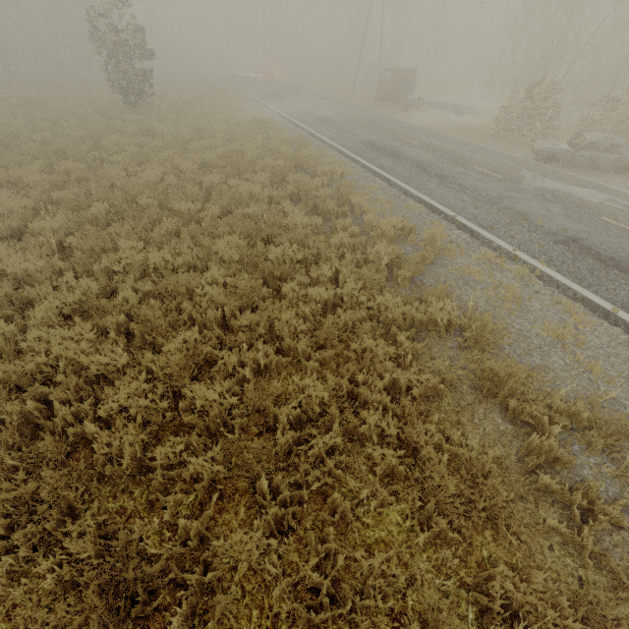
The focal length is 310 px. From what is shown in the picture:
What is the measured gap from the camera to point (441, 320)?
5.02 meters

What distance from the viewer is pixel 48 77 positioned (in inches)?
1147

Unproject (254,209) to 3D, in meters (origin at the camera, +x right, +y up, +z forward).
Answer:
(-1.62, 2.81, 8.45)

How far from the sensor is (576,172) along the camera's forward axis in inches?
505

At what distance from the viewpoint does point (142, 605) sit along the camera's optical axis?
2.56 metres

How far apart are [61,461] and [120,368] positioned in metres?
1.16

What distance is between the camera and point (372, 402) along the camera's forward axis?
13.2ft

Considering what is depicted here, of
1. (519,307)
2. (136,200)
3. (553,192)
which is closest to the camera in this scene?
(519,307)

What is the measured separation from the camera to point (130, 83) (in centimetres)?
1812

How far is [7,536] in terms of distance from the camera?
9.84 feet

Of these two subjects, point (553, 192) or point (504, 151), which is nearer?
point (553, 192)

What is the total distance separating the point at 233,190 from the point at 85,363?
6210mm

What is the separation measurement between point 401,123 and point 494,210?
1306cm

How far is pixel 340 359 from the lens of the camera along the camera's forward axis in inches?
191

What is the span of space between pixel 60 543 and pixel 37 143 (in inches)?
618

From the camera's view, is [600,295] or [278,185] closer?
[600,295]

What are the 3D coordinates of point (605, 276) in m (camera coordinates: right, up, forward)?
(5.80, 0.75, 6.26)

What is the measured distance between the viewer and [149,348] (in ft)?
16.0

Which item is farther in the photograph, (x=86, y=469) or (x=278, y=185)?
(x=278, y=185)

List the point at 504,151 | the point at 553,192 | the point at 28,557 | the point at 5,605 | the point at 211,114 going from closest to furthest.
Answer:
the point at 5,605 → the point at 28,557 → the point at 553,192 → the point at 504,151 → the point at 211,114

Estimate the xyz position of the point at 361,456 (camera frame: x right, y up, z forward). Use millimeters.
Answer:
(527, -1603, 3551)
